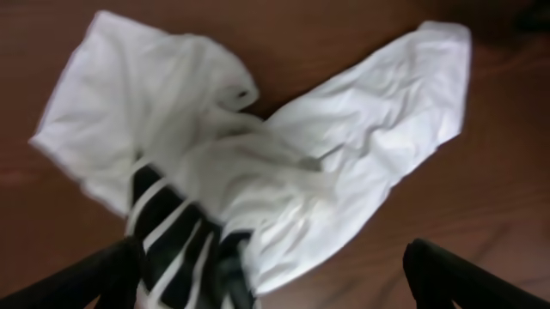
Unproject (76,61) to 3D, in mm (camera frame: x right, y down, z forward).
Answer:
(-223, -104, 307)

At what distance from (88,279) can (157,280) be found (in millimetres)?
160

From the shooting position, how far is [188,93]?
0.313 metres

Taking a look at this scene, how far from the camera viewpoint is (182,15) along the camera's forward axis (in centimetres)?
33.8

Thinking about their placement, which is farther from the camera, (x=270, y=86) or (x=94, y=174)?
(x=270, y=86)

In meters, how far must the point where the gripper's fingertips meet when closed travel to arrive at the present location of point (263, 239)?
0.177

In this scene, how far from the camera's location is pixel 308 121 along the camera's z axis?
12.55 inches

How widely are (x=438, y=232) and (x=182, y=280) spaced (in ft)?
0.892

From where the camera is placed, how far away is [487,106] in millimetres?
361

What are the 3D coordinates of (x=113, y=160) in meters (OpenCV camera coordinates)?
(-0.168, 0.005, 0.284)

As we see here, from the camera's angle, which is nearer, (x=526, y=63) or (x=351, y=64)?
(x=351, y=64)

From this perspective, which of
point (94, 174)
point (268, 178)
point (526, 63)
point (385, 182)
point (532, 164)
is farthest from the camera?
point (526, 63)

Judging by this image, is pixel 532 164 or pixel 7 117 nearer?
pixel 7 117

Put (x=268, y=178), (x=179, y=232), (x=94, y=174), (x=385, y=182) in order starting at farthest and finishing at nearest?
(x=385, y=182) > (x=94, y=174) > (x=268, y=178) > (x=179, y=232)

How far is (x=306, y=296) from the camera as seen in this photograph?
0.276m

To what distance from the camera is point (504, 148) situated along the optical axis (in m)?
0.349

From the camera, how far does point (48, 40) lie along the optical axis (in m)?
0.309

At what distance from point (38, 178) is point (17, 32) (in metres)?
0.171

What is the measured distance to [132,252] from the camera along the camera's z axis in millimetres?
87

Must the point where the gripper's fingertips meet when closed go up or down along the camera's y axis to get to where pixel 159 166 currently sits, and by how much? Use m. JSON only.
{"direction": "up", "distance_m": 0.023}

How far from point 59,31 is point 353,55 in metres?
0.347

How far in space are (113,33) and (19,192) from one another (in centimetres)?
19.3

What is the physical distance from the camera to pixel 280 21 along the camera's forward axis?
35.5cm

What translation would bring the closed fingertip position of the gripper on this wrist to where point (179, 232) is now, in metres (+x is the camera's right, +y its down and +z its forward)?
(-0.076, 0.027, 0.125)

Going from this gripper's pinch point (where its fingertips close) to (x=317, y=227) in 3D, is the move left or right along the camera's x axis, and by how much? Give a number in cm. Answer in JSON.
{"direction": "right", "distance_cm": 4.3}

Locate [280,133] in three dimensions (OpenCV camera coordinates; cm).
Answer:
(0.4, -2.4, 30.9)

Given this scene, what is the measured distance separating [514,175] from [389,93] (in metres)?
0.191
